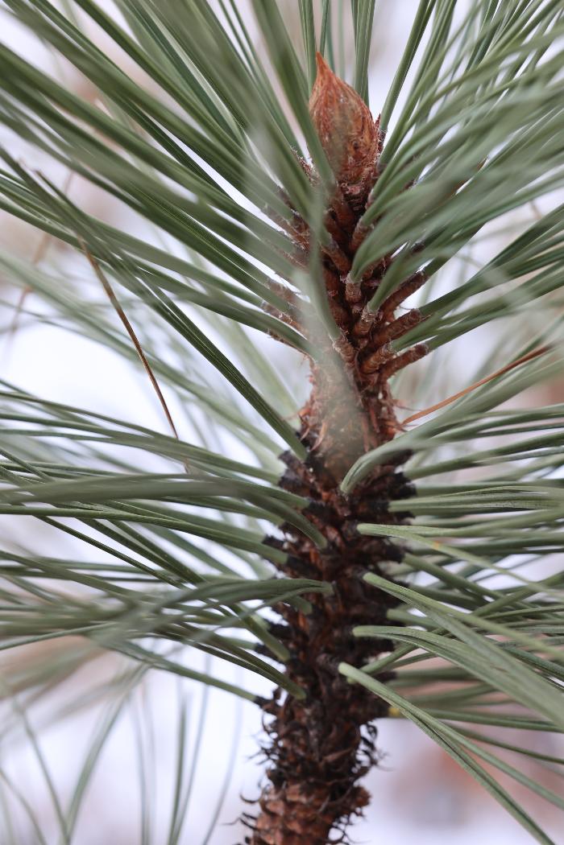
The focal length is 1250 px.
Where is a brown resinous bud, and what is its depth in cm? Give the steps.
Position in the image: (345, 131)
Endpoints: (320, 53), (365, 197)
Span in the image = sqrt((365 - 320)^2 + (197 - 53)^2) = 151 px
Real span: about 2.4 cm
Depth = focal length * real span / span in the image = 1250 * 2.4 / 151 = 19.9 cm
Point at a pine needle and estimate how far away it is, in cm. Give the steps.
Position in the image: (130, 333)
Endpoints: (80, 237), (177, 438)
Span in the image = sqrt((177 - 80)^2 + (438 - 237)^2) = 223 px
Real span: about 3.2 cm
Depth = focal length * real span / span in the image = 1250 * 3.2 / 223 = 17.9 cm
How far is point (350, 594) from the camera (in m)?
0.214
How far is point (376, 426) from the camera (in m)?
0.212
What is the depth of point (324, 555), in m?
0.212
